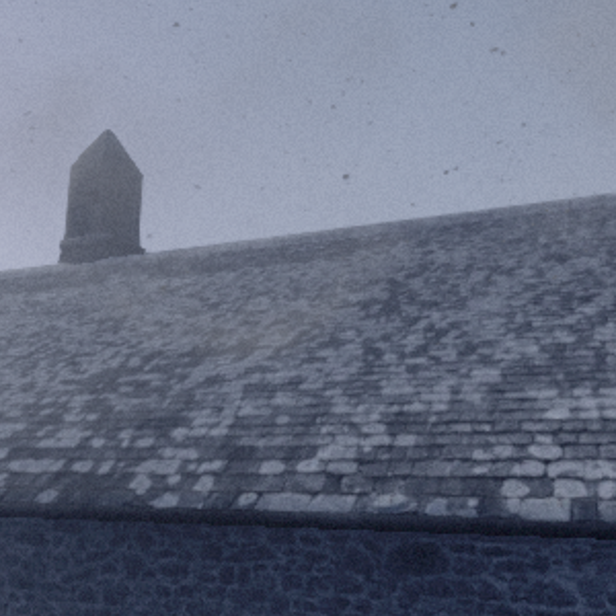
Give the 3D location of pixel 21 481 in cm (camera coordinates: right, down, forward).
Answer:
(-425, 265, 1003)

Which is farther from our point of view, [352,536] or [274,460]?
[274,460]

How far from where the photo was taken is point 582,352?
29.5 feet

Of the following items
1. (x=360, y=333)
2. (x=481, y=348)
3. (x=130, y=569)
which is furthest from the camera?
(x=360, y=333)

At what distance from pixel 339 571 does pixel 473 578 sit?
5.20 feet

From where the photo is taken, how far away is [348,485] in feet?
26.1

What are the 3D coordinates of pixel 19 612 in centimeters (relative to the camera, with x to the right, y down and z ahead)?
(-404, 434, 930)

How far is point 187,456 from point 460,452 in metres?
3.92

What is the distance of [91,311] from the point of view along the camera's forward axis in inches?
636

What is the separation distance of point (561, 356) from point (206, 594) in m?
5.78

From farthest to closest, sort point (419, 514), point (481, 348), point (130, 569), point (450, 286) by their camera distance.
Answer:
point (450, 286)
point (481, 348)
point (130, 569)
point (419, 514)

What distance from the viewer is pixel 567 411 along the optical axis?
8.00 meters

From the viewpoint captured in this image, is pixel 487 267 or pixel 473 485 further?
pixel 487 267

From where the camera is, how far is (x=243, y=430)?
379 inches

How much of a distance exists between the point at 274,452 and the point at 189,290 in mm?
7417

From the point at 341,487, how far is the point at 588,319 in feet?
15.3

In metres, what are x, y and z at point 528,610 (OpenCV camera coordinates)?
(2.37, 3.25, 6.61)

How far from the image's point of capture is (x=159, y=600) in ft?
27.7

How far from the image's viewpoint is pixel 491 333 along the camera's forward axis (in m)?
10.0

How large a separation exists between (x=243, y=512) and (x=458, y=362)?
3.84 metres

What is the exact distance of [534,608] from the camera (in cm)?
659

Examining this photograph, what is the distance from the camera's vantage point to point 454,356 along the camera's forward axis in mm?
9782
